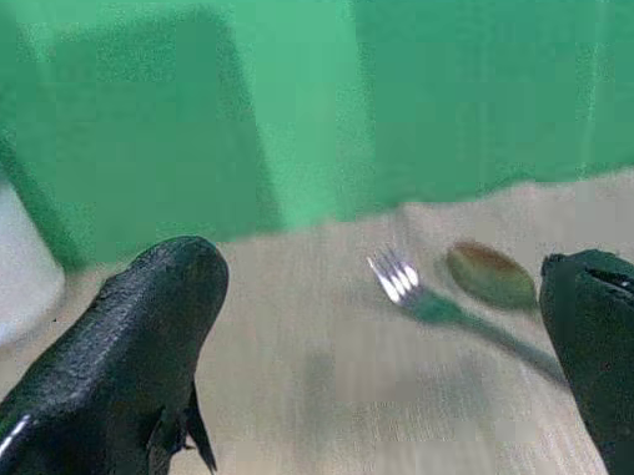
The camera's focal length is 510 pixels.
In camera coordinates, the spot at column 439, row 328 has a depth of 290 mm.
From the spot at column 110, row 49 to the spot at column 179, row 115 it is 57 mm.
The Euclidean distance from the spot at column 348, row 34 to the spot at column 196, row 41 measures 96 mm.
